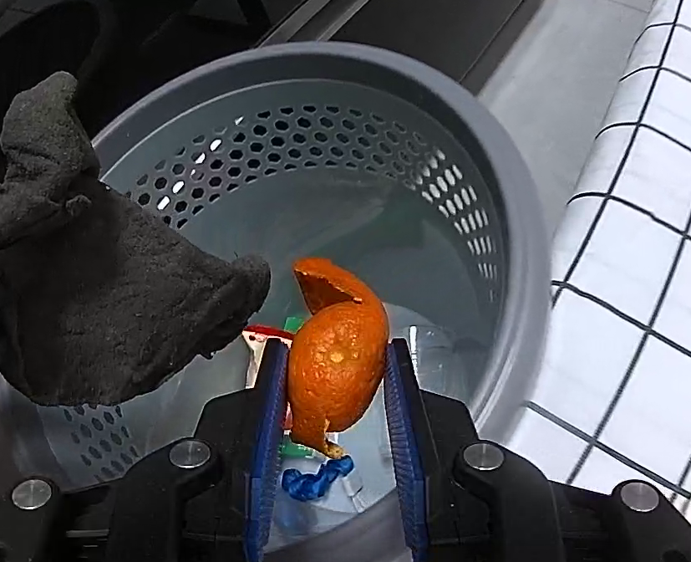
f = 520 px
camera to the rag at 106,281 longer than camera to the blue scrap at 318,476?

No.

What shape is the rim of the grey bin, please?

The rim of the bin is round.

Point 439,250 or point 624,163: which one is nearer the camera?

Should be point 624,163.

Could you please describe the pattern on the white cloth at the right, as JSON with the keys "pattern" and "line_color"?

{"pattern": "grid", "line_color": "black"}

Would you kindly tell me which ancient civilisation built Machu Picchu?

The Inca

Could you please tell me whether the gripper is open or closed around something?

Closed around an orange peel

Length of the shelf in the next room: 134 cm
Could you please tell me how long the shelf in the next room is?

134 cm

From where the camera stands, is point 60,60 or point 8,397 closer?

Point 8,397.

